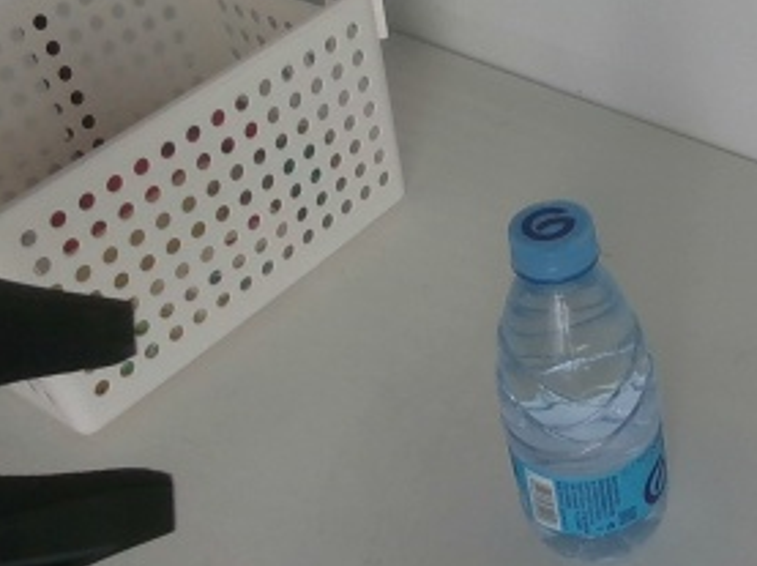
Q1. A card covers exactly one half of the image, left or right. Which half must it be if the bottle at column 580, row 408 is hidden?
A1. Right

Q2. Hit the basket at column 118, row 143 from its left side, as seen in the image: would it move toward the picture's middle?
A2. Yes

